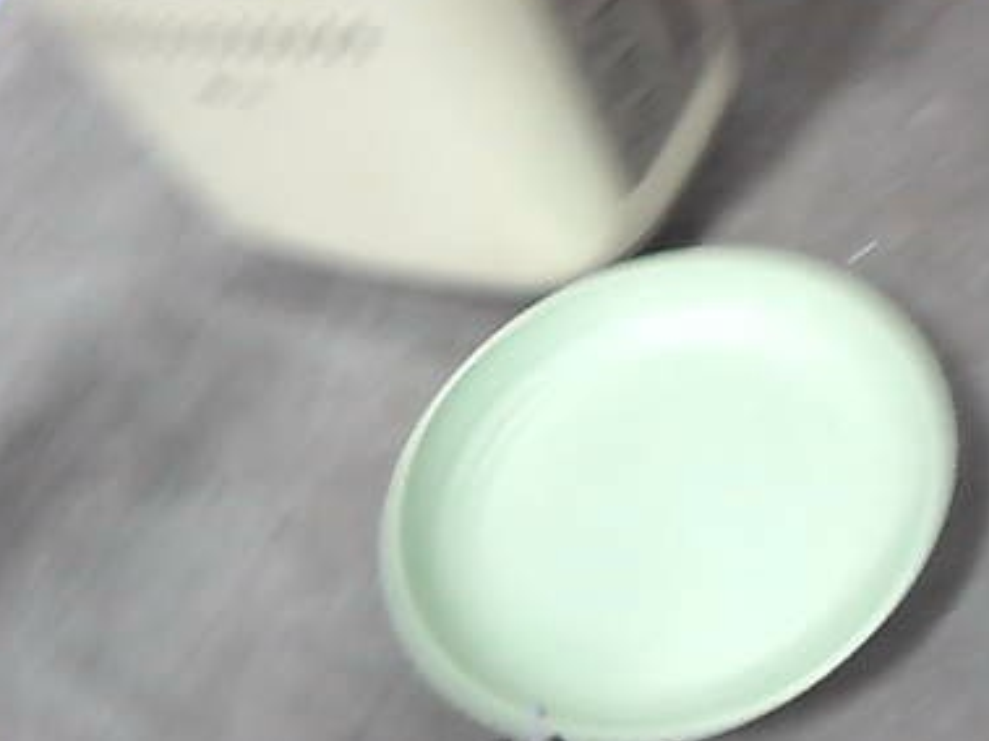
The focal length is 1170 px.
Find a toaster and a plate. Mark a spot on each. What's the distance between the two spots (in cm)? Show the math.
Toaster: at (442, 103), depth ≈ 39.6 cm
Plate: at (666, 497), depth ≈ 42.1 cm
Gap in the image plane ≈ 15.3 cm
Depth gap = 42.1 − 39.6 = 2.5 cm
Total distance = √(gap in the image plane² + depth gap²) = √(15.3² + 2.5²) = 15.5 cm
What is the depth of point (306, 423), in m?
0.51
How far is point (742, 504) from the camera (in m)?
0.41
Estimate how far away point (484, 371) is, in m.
0.46
